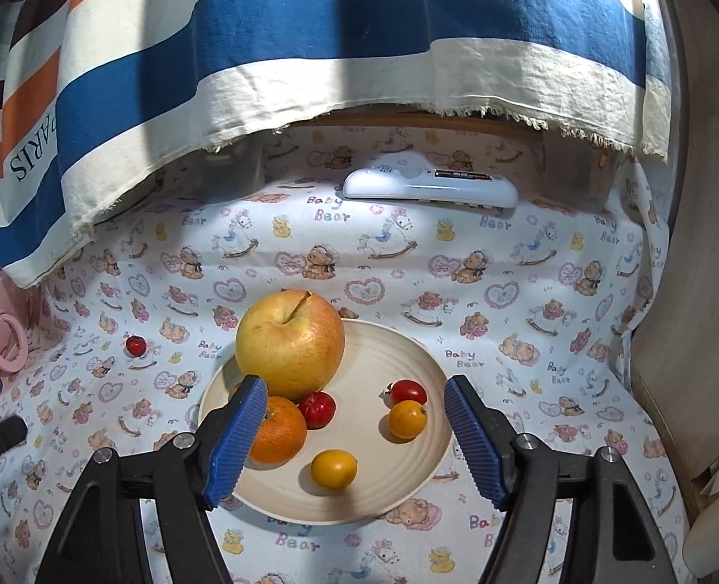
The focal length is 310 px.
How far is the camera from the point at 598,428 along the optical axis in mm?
198

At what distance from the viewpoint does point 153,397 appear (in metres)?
0.24

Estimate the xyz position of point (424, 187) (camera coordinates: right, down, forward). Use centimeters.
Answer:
(4.9, -7.9, 22.0)

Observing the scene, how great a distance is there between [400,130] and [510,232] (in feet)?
0.59

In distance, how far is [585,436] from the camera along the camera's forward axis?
195 mm

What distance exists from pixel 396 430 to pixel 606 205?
0.30 meters

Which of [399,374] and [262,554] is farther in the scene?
[399,374]

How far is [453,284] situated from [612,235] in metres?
0.17

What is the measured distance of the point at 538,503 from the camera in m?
0.05

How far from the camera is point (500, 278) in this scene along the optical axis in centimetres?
26.1

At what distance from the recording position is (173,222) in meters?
0.25

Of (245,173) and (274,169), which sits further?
(274,169)

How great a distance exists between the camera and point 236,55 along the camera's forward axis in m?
0.13

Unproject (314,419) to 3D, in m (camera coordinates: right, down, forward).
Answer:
(-0.032, 0.092, 0.208)

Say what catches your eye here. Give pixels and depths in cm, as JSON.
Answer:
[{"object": "small red fruit", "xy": [317, 410], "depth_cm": 20.9}, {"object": "cream plate", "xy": [397, 481], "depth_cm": 17.5}, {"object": "big yellow apple", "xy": [290, 344], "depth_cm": 20.3}, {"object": "red cherry tomato", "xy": [408, 392], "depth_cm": 22.4}, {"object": "striped curtain", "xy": [306, 36], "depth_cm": 15.6}]

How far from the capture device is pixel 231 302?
29.6cm

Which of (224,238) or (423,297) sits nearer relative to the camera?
(224,238)

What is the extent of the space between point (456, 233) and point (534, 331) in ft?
0.49
